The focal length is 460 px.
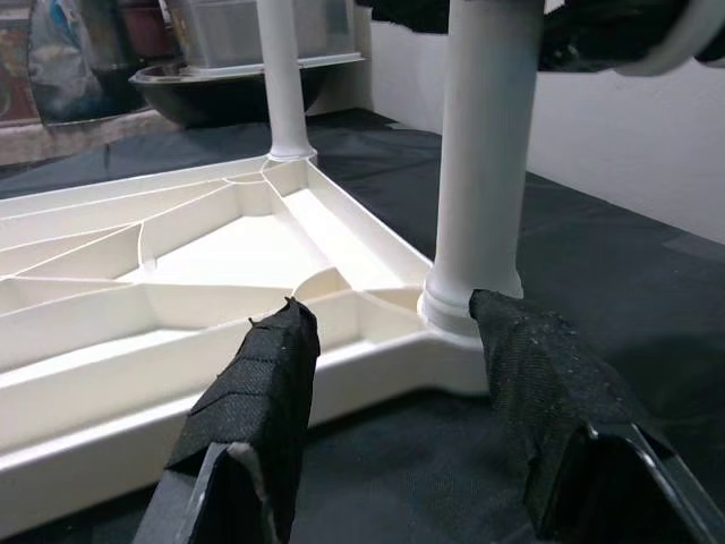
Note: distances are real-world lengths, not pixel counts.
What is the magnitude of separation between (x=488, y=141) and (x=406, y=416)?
0.118 meters

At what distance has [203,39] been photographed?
712mm

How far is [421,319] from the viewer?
21.0 centimetres

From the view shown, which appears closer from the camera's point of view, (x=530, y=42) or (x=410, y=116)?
(x=530, y=42)

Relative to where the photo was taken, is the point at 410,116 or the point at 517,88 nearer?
the point at 517,88

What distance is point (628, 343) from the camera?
23.4cm

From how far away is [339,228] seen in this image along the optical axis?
0.380 metres

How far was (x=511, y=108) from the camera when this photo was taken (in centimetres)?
17.4

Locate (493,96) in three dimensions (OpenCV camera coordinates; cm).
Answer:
(4.7, -6.5, 17.2)

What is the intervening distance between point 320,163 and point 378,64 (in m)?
0.310

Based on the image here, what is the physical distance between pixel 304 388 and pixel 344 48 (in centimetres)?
80.3

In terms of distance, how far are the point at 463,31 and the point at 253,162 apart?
34.0cm

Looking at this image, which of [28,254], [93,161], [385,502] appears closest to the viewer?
[385,502]

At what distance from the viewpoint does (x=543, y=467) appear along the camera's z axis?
6.9cm

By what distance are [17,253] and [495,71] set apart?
0.310 m

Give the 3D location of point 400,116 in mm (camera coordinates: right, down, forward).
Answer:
(55, -253, 753)

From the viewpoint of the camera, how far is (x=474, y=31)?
16.6 cm

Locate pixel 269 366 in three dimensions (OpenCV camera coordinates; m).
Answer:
(-0.016, 0.015, 0.074)

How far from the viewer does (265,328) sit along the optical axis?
0.086 m

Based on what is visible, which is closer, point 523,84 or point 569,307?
point 523,84

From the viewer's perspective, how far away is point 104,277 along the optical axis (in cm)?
29.2

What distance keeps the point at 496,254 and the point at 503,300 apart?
0.345 feet

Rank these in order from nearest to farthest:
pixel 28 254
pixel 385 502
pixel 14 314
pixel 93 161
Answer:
pixel 385 502, pixel 14 314, pixel 28 254, pixel 93 161
